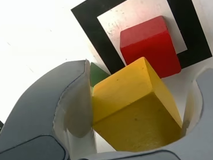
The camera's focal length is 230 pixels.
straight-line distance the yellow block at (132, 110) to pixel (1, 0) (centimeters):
17.6
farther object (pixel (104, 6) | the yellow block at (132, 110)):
pixel (104, 6)
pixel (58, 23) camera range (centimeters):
21.9
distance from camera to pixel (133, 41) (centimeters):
18.6
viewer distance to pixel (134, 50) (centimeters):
18.6
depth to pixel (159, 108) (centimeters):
11.2
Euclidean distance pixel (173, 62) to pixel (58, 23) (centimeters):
11.3
